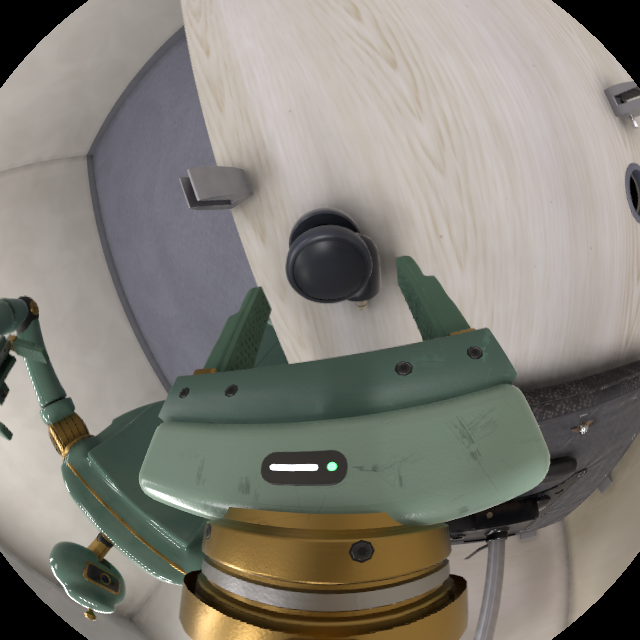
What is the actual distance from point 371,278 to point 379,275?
11mm

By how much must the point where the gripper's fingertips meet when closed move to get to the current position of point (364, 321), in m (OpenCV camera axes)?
(0.038, 0.024, 0.082)

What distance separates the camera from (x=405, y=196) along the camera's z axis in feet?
0.561

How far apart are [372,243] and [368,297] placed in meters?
0.043

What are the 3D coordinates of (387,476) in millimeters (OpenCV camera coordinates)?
(13, 30, 38)

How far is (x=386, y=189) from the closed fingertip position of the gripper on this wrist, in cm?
10.2

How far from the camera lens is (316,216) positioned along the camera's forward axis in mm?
169

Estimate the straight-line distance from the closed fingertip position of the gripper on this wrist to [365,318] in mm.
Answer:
91

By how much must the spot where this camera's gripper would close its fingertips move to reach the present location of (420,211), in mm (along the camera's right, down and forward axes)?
(78, -67, 21)

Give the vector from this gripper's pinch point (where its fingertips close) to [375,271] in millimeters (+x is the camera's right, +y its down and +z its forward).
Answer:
(36, -14, 23)

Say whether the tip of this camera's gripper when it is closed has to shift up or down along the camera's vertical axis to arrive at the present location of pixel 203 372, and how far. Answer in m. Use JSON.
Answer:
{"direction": "down", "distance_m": 0.045}

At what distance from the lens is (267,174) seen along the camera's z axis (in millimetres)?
198

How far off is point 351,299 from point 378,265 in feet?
0.114

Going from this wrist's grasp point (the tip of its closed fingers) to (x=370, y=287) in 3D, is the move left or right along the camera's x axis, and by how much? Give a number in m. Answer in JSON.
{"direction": "right", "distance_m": 0.033}

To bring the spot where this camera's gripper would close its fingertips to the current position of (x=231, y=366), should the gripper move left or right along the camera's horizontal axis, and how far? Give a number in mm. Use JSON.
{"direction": "left", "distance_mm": 46}

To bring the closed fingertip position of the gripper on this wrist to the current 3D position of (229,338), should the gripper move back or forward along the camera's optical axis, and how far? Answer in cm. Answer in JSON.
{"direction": "back", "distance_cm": 3.9}

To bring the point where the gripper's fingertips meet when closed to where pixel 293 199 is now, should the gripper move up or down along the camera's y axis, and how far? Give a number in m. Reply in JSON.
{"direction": "up", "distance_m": 0.090}

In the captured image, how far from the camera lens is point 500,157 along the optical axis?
12.4 centimetres

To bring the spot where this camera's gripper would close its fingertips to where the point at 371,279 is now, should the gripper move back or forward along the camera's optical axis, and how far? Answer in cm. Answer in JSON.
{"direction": "forward", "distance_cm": 2.5}

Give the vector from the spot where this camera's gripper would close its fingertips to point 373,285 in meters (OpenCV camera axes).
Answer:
(0.035, -0.004, 0.030)
